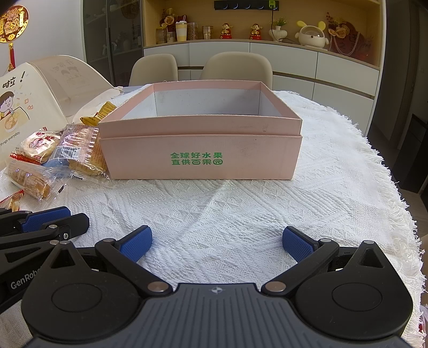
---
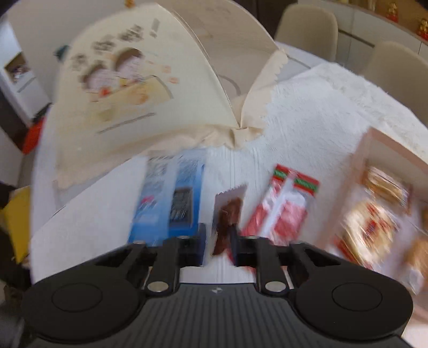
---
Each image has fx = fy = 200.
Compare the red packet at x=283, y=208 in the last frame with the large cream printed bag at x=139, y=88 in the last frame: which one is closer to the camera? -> Of the red packet at x=283, y=208 in the last frame and the large cream printed bag at x=139, y=88 in the last frame, the shallower in depth is the red packet.
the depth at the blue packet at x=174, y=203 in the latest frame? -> The blue packet at x=174, y=203 in the latest frame sits 24.4 cm from the camera.
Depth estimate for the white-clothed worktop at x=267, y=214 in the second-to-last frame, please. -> Along the camera's viewing axis, the white-clothed worktop at x=267, y=214 in the second-to-last frame is 16.8 cm out.
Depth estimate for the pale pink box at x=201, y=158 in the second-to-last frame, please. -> Along the camera's viewing axis, the pale pink box at x=201, y=158 in the second-to-last frame is 19.1 cm out.
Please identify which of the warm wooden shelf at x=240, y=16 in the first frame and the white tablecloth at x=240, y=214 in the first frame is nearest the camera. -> Of the warm wooden shelf at x=240, y=16 in the first frame and the white tablecloth at x=240, y=214 in the first frame, nearest the camera position is the white tablecloth.
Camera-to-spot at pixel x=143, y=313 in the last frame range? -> The camera sees the spot at pixel x=143, y=313 in the last frame at a depth of 4.4 cm.
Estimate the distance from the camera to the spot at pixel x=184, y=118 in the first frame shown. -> Along the camera's viewing axis, the spot at pixel x=184, y=118 in the first frame shown is 16.7 cm out.
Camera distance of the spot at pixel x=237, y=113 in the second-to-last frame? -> The camera sees the spot at pixel x=237, y=113 in the second-to-last frame at a depth of 35.2 cm.
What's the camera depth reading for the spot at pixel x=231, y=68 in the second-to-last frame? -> From the look of it, the spot at pixel x=231, y=68 in the second-to-last frame is 91.0 cm from the camera.
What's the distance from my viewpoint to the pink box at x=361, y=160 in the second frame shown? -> From where the picture was taken, the pink box at x=361, y=160 in the second frame shown is about 19.0 cm away.
